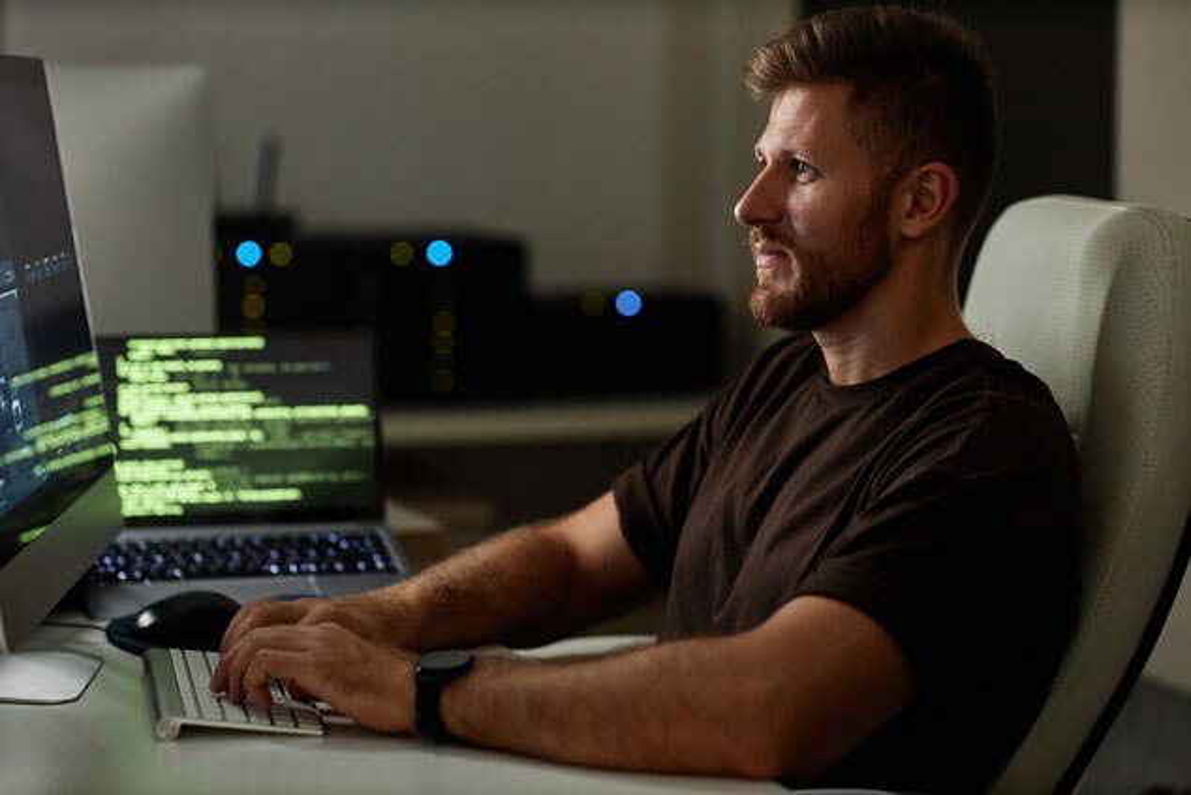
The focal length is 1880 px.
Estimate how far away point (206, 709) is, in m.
1.462
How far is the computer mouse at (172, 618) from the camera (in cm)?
170.7
